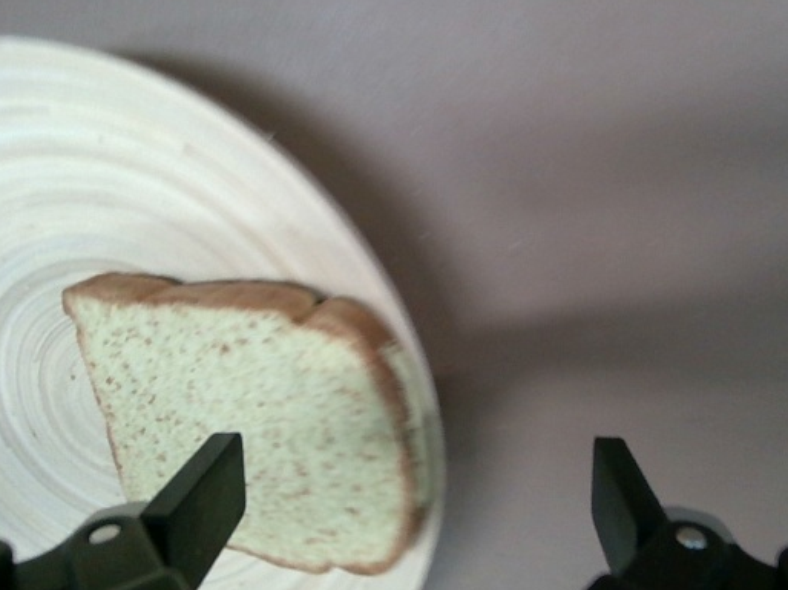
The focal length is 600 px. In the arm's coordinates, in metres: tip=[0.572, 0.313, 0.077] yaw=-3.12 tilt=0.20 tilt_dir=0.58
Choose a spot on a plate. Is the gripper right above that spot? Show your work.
Plate: at (106, 166)
Spot straight below the gripper: (462, 351)
Offset right in the picture ≈ -0.121 m
Offset up in the picture ≈ 0.074 m
Picture right, in the arm's axes = (cos(yaw), sin(yaw)) = (cos(-3.12), sin(-3.12)) = (-1.000, -0.022)
Picture up, in the arm's axes = (-sin(yaw), cos(yaw)) = (0.022, -1.000)
Move = offset right × picture right + offset up × picture up = -0.121 × (-1.000, -0.022) + 0.074 × (0.022, -1.000) = (0.123, -0.071) m
Target = tip + move = (0.572, 0.313) + (0.123, -0.071) = (0.695, 0.242) m
Distance to move = √(0.123² + (-0.071)²) = 0.142 m
Lined up (within 0.02 m)? 0.142 ≥ 0.02, so no
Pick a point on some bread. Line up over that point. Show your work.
Bread: at (276, 365)
Spot straight below the gripper: (462, 351)
Offset right in the picture ≈ -0.052 m
Offset up in the picture ≈ 0.013 m, after correcting for the viewing angle (in raw pixels, the point is below the landing spot)
Picture right, in the arm's axes = (cos(yaw), sin(yaw)) = (cos(-3.12), sin(-3.12)) = (-1.000, -0.022)
Picture up, in the arm's axes = (-sin(yaw), cos(yaw)) = (0.022, -1.000)
Move = offset right × picture right + offset up × picture up = -0.052 × (-1.000, -0.022) + 0.013 × (0.022, -1.000) = (0.052, -0.012) m
Target = tip + move = (0.572, 0.313) + (0.052, -0.012) = (0.624, 0.301) m
Distance to move = √(0.052² + (-0.012)²) = 0.053 m
Lined up before moving (within 0.02 m)? 0.053 ≥ 0.02, so no
